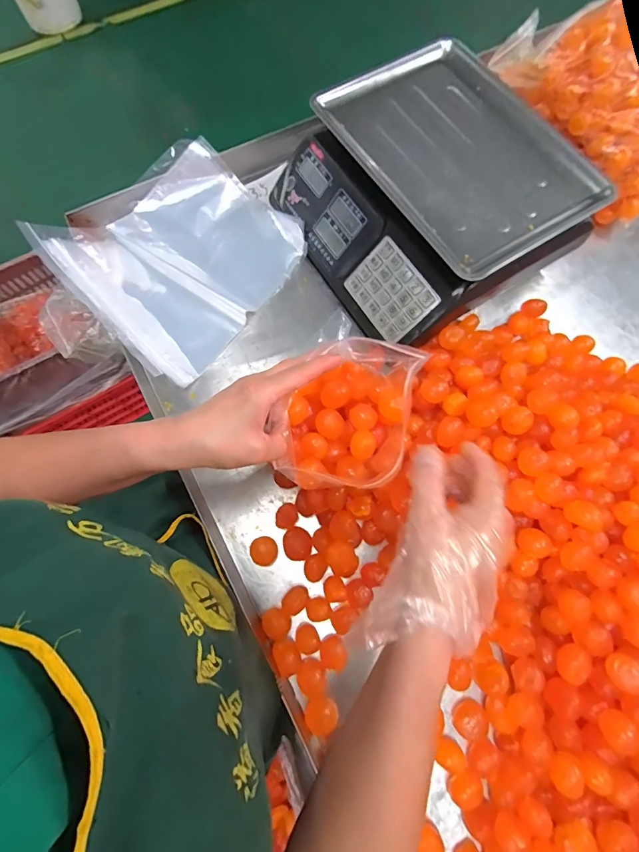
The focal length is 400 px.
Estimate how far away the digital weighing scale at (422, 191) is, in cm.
54.8
